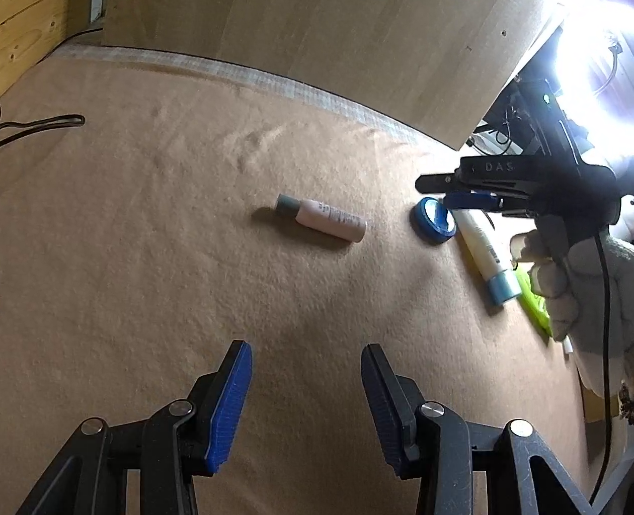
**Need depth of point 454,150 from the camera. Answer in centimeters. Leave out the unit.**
43.8

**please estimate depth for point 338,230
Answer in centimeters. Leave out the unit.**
23.5

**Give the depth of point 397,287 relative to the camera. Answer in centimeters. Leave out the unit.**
24.8

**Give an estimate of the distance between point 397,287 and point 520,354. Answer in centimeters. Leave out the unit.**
18.0

